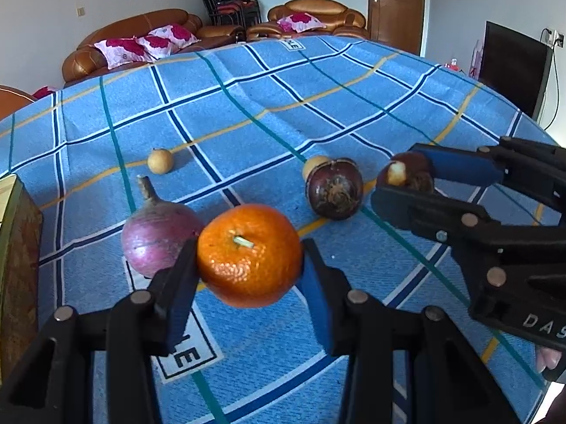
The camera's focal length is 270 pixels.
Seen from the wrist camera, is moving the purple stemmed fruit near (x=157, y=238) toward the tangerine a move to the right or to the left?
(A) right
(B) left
A
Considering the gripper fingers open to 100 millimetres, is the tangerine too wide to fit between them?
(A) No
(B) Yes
A
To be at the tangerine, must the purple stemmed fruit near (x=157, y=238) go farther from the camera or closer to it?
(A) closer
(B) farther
A
